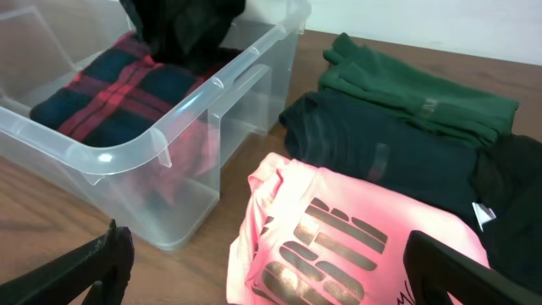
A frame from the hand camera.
1. Guess how far the pink shirt at (340, 237) is from the lens.
207 millimeters
2. The spot at (373, 283) further away than the spot at (164, 277)?
no
3. Which object lies further away from the lens, the spot at (62, 291) or the spot at (269, 210)?
the spot at (269, 210)
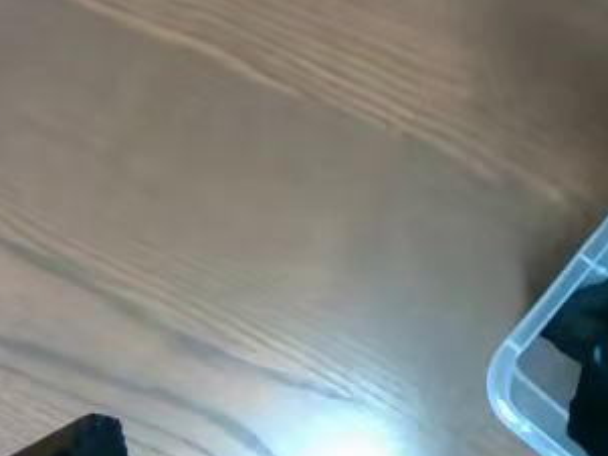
4. Guess how far the spot at (37, 124) is from the lens.
537 millimeters
5. The spot at (69, 75) further away than the spot at (404, 356)?
yes
6. Which object lies further away from the lens, the spot at (23, 111) or the spot at (542, 380)?
the spot at (23, 111)
